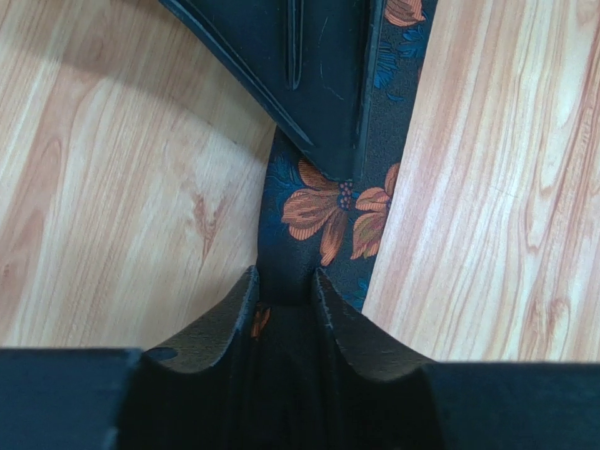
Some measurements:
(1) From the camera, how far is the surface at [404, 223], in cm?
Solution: The camera is separated from the surface at [404, 223] by 16 cm.
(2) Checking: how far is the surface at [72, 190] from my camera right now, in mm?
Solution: The surface at [72, 190] has a depth from the camera of 148 mm.
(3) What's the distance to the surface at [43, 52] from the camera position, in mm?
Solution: The distance between the lens and the surface at [43, 52] is 150 mm.
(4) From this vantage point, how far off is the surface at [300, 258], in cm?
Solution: The surface at [300, 258] sits 15 cm from the camera.
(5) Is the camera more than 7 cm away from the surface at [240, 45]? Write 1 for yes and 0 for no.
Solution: 1
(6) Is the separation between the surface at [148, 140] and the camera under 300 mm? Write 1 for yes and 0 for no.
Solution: 1
